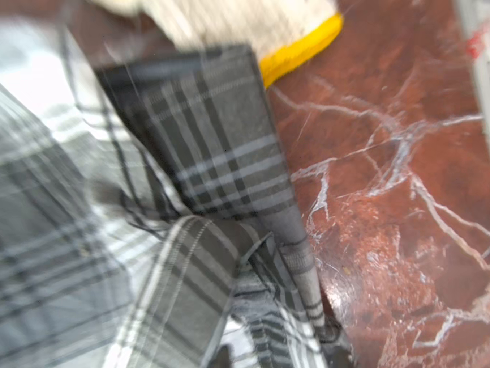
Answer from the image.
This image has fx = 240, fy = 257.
wrist cam says up or down from the gripper axis for the grey plaid shirt at x=52, y=224? Up
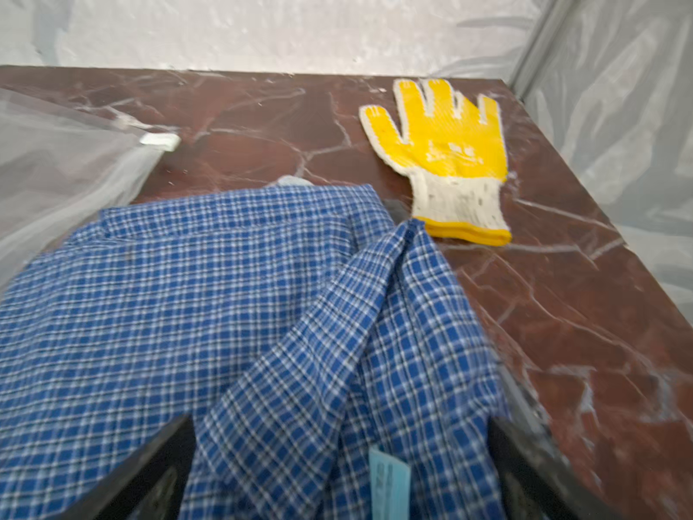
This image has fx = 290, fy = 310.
wrist cam says up or down from the gripper axis for the vacuum bag at x=19, y=180? Up
